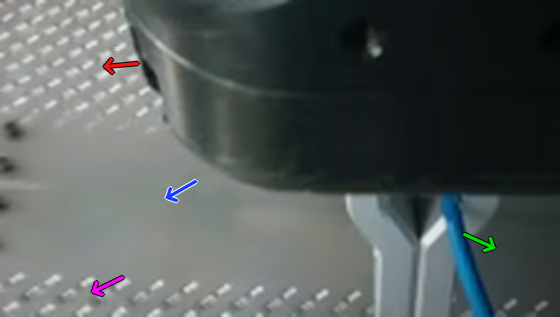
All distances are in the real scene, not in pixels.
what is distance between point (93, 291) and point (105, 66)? 0.184 metres.
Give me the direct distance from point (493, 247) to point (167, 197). 0.214 metres.
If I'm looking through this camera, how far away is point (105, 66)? 0.651 metres.
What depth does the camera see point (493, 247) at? 0.579 metres.
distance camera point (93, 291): 0.534 metres.
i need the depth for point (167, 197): 0.583 metres.
